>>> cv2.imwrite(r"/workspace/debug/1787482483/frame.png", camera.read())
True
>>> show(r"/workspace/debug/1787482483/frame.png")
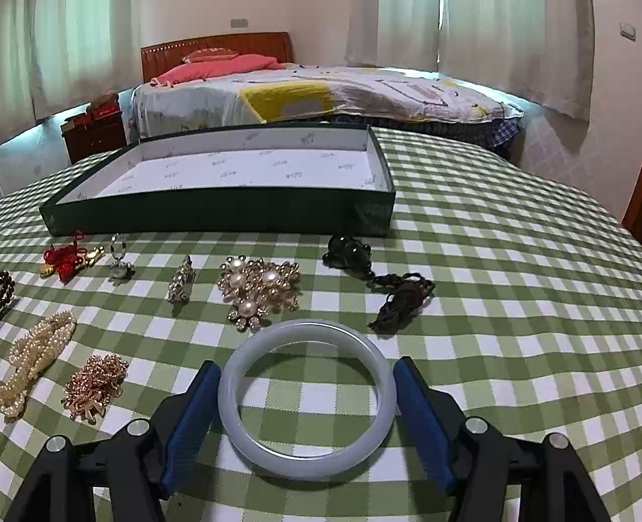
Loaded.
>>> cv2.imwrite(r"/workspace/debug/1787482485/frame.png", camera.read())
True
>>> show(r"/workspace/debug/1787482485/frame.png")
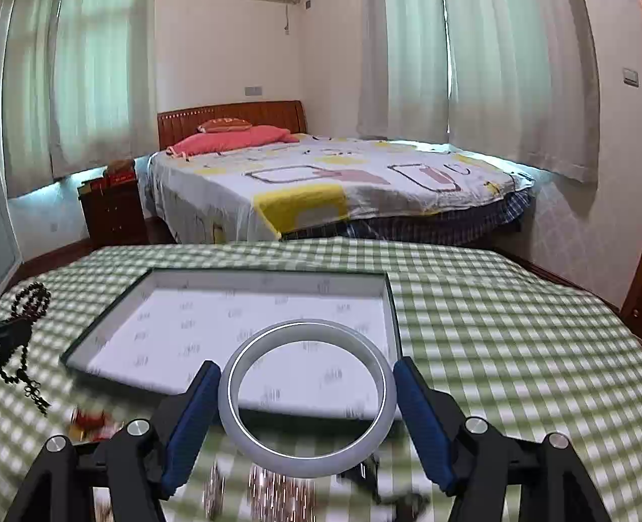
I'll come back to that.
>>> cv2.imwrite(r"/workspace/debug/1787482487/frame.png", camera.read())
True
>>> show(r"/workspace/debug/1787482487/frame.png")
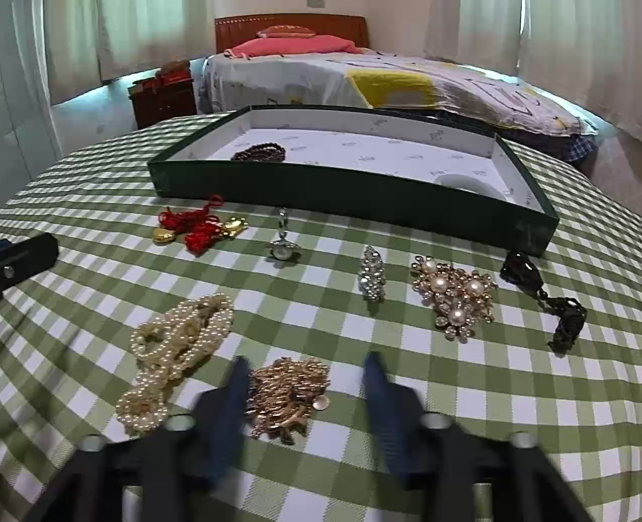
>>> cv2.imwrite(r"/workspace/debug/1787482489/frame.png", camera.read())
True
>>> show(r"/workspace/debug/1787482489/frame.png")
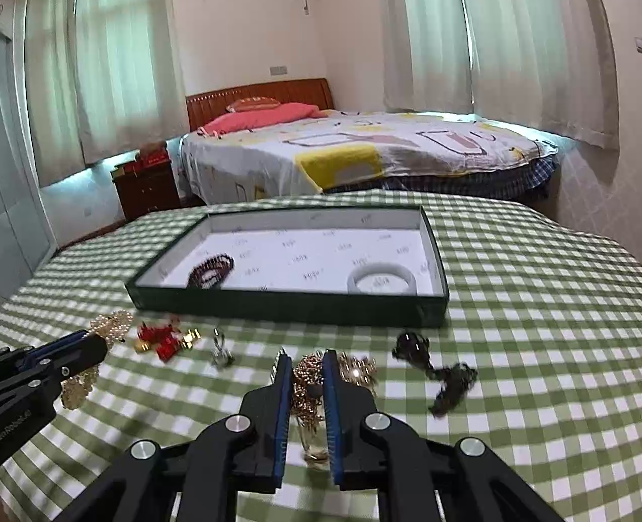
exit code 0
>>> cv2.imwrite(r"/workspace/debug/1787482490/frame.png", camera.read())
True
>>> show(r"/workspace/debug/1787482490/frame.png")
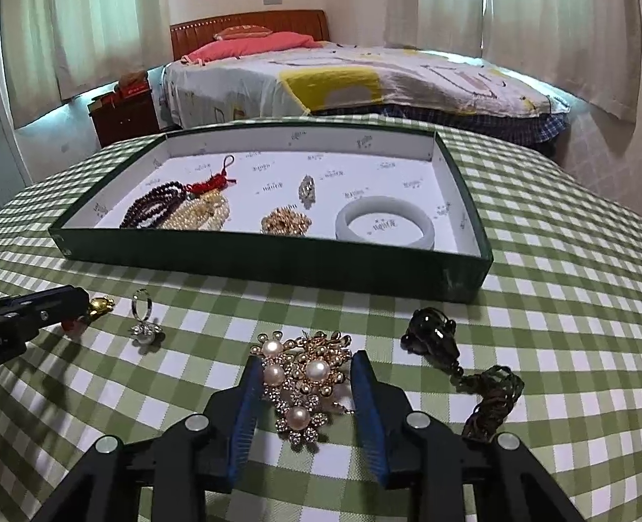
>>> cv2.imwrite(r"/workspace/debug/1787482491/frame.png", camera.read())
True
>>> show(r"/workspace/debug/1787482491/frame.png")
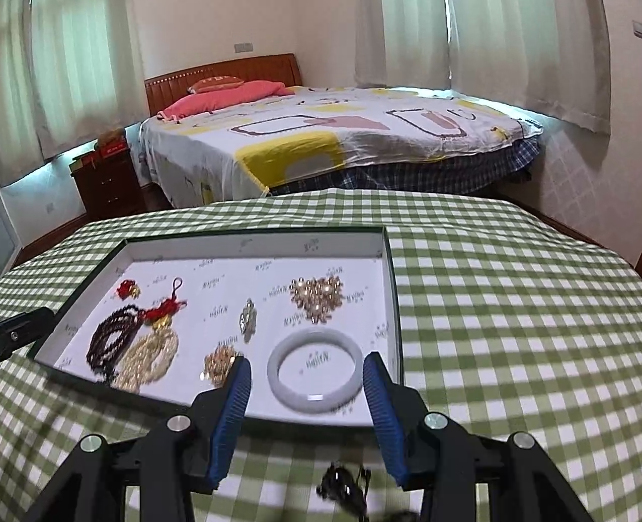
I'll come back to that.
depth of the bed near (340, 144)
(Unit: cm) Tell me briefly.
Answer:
61 centimetres from the camera.
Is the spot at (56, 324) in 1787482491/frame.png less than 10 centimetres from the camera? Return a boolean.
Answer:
false
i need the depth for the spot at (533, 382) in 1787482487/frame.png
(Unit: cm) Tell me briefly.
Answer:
The spot at (533, 382) in 1787482487/frame.png sits about 12 centimetres away.
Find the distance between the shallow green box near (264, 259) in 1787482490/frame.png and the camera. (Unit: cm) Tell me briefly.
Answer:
About 17 centimetres.
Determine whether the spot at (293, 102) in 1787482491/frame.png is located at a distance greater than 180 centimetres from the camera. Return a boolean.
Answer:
false
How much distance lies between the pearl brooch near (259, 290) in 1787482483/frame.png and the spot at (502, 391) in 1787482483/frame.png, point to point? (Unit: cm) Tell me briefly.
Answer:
Close to 13 centimetres.
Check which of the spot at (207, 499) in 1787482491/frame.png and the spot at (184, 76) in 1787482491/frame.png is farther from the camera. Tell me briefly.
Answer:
The spot at (184, 76) in 1787482491/frame.png, it's more distant.
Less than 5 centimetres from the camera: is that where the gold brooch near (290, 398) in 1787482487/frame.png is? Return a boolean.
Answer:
false
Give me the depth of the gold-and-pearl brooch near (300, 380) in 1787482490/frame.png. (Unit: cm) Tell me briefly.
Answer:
About 12 centimetres from the camera.
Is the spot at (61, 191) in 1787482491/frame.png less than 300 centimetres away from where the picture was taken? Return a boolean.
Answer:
true
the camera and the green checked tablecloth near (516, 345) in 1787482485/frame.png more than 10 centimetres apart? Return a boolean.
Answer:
true
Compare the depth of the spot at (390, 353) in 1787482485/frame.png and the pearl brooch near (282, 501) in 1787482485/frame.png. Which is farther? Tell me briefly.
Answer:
The spot at (390, 353) in 1787482485/frame.png is the more distant one.
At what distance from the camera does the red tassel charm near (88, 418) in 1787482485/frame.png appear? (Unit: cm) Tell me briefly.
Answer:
That's 19 centimetres.
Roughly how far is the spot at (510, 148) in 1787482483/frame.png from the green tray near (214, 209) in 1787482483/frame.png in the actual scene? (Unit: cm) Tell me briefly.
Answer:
I get 171 centimetres.
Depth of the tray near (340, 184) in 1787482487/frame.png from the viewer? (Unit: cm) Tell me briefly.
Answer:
Roughly 20 centimetres from the viewpoint.
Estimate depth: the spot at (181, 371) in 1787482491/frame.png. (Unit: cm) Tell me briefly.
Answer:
22 centimetres from the camera.
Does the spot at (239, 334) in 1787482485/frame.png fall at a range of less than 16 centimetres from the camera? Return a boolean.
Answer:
false
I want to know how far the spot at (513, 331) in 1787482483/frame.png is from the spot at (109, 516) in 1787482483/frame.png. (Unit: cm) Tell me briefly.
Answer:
It comes to 21 centimetres.
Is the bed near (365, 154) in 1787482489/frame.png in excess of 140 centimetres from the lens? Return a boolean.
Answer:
false
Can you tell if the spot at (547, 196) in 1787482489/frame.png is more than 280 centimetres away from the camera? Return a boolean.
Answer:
false
